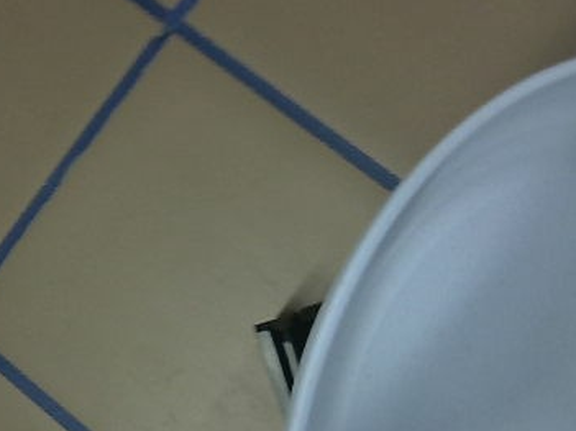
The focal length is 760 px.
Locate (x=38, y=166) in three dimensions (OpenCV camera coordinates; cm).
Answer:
(-16.2, -3.2, 48.5)

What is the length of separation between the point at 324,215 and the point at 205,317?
0.10m

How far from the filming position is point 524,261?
19.7 cm

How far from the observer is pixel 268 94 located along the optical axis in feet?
1.55

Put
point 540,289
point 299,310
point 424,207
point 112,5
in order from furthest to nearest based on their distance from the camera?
point 112,5 → point 299,310 → point 540,289 → point 424,207

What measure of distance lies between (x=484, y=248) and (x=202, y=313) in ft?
0.96

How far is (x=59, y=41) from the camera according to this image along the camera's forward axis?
49.0 cm

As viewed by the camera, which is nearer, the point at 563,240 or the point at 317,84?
the point at 563,240

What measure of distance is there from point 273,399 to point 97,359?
11.4 centimetres

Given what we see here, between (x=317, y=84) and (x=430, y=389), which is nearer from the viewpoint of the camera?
(x=430, y=389)

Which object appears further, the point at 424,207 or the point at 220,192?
the point at 220,192

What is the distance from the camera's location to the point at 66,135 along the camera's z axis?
1.589ft

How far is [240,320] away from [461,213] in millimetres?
289

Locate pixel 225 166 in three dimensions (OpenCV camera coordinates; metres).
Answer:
(-0.039, -0.030, 0.471)

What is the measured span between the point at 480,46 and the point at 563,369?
0.958 feet

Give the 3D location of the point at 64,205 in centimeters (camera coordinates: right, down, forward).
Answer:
(-14.3, -0.7, 48.0)

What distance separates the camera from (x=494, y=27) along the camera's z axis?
0.46 metres

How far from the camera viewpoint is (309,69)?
47.0 cm

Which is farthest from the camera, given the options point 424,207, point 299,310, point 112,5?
point 112,5

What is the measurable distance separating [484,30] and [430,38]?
31mm

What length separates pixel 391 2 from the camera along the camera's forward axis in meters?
0.47

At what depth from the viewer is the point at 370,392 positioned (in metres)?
0.18

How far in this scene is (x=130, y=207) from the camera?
0.47 meters
